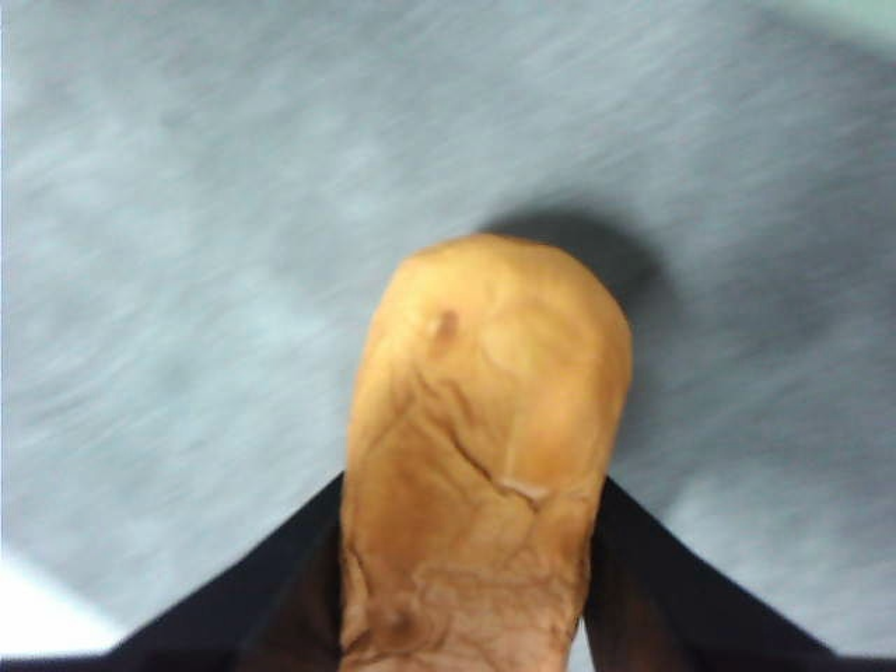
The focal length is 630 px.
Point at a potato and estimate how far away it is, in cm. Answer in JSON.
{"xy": [483, 448], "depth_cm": 9.2}
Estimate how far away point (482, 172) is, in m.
0.134
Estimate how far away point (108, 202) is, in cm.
15.9
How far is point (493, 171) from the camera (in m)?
0.134
